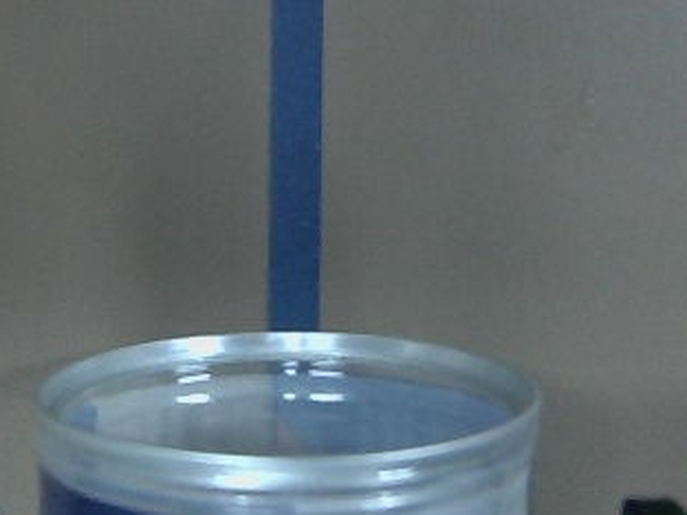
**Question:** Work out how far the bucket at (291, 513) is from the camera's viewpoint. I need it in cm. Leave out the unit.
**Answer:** 12.7

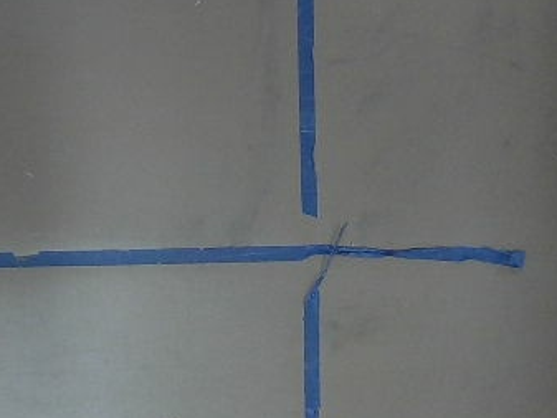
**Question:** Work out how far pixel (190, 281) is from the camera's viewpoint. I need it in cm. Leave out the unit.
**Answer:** 48.9

